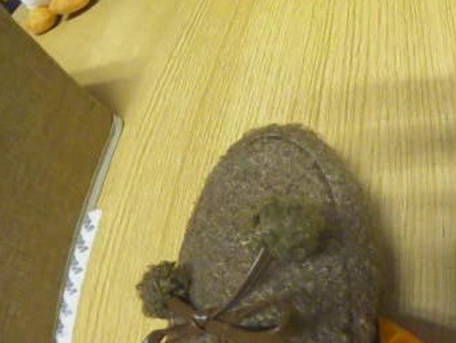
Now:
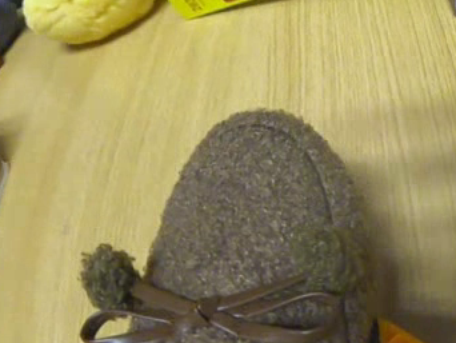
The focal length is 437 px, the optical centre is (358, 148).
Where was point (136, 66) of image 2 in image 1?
[324, 7]
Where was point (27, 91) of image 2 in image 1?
[141, 32]
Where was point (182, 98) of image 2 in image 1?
[414, 49]
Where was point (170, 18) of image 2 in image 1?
out of view
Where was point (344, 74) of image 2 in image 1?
out of view
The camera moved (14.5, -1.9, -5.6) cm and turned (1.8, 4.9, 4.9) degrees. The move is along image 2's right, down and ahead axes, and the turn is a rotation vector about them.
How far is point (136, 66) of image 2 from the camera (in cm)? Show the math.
Same point in image 1: (324, 7)
Lens distortion: too large to triangulate
Depth ≈ 36.4 cm
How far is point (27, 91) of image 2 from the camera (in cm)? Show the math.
Same point in image 1: (141, 32)
Lens distortion: too large to triangulate
Depth ≈ 40.2 cm
